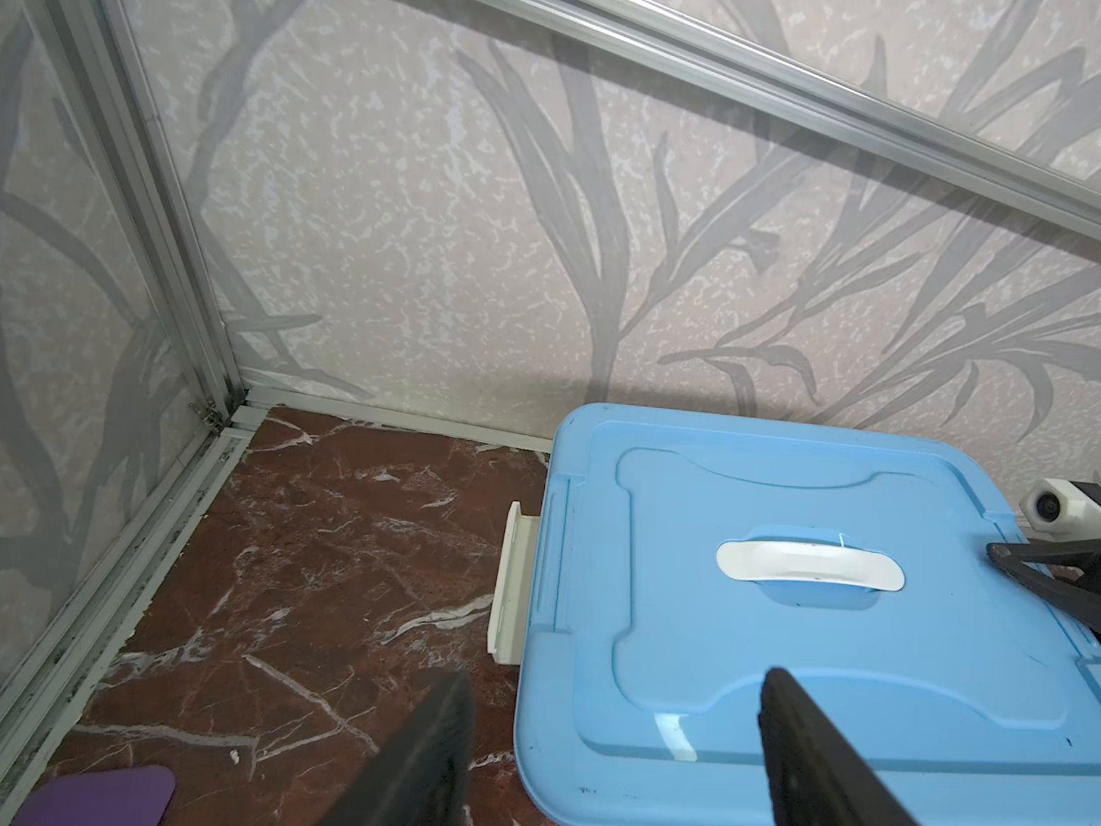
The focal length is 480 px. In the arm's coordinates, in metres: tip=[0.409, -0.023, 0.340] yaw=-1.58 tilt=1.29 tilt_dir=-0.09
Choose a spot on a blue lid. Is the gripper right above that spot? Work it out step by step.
Blue lid: pixel (1013, 738)
Spot straight below the gripper: below the picture
Error right in the picture ~ 0.249 m
Error up in the picture ~ 0.040 m
Picture right, in the arm's axes = (cos(yaw), sin(yaw)) = (cos(-1.58), sin(-1.58)) = (-0.009, -1.000)
Picture up, in the arm's axes = (-sin(yaw), cos(yaw)) = (1.000, -0.009)
Move = error right * picture right + error up * picture up = 0.249 * (-0.009, -1.000) + 0.040 * (1.000, -0.009) = (0.038, -0.249) m
Goal = tip + move = (0.409, -0.023) + (0.038, -0.249) = (0.447, -0.272) m
Distance to move = sqrt(0.038**2 + (-0.249)**2) = 0.252 m
Lined up (within 0.02 m)? 0.252 >= 0.02, so no
